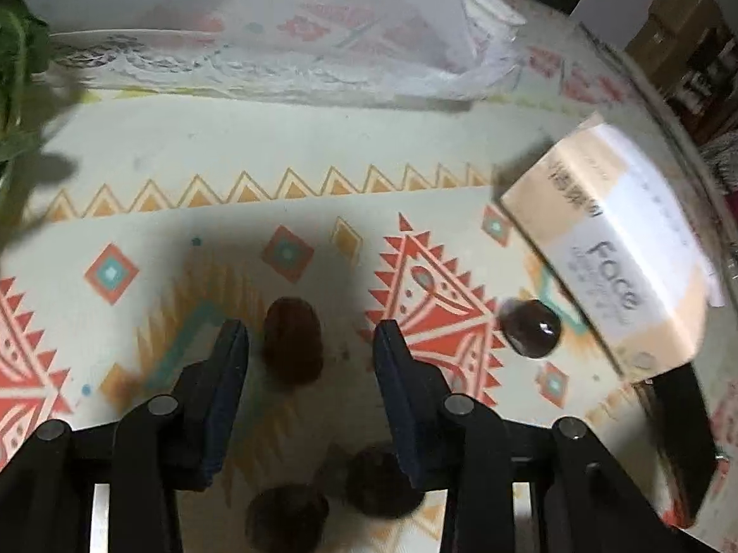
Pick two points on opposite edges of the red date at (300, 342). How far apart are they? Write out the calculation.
Real size ≈ 2.0 cm
Edge pixels: (262, 344), (323, 341)
Size in pixels = √((323 - 262)² + (344 - 341)²) = 61 px
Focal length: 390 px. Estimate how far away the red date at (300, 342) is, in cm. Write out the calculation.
Depth = focal length · real size / size in pixels = 390 · 2.0 / 61 = 12.8 cm
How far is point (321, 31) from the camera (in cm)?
18.6
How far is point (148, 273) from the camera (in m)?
0.139
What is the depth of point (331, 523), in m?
0.108
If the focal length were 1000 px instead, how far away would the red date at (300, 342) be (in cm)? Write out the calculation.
Depth = focal length · real size / size in pixels = 1000 · 2.0 / 61 = 32.8 cm
